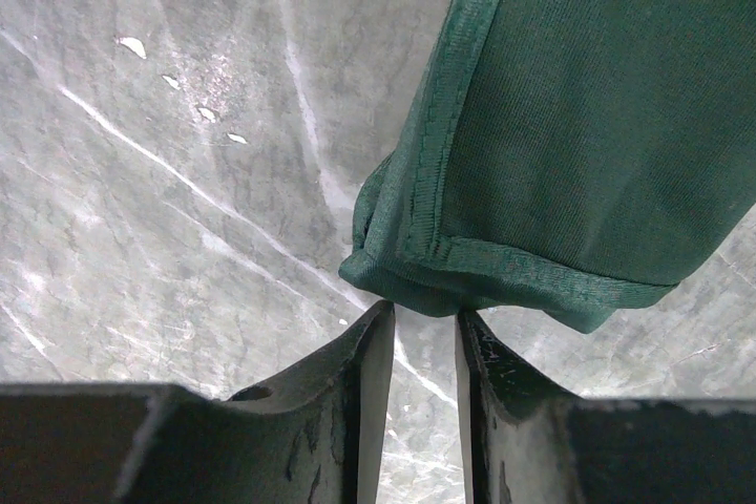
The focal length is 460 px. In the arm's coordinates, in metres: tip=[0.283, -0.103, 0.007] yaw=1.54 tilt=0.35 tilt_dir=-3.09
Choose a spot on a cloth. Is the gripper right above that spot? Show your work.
Cloth: pixel (614, 116)
Going straight down, the gripper lands at: (423, 305)
Offset right in the picture ≈ 0.041 m
Offset up in the picture ≈ 0.070 m
Picture right, in the arm's axes = (cos(yaw), sin(yaw)) = (cos(1.54), sin(1.54)) = (0.031, 1.000)
Picture up, in the arm's axes = (-sin(yaw), cos(yaw)) = (-1.000, 0.031)
Move = offset right * picture right + offset up * picture up = 0.041 * (0.031, 1.000) + 0.070 * (-1.000, 0.031) = (-0.069, 0.043) m
Goal = tip + move = (0.283, -0.103) + (-0.069, 0.043) = (0.214, -0.060) m
Length of the move = sqrt((-0.069)^2 + 0.043^2) = 0.081 m
Lined up (within 0.02 m)? 0.081 >= 0.02, so no
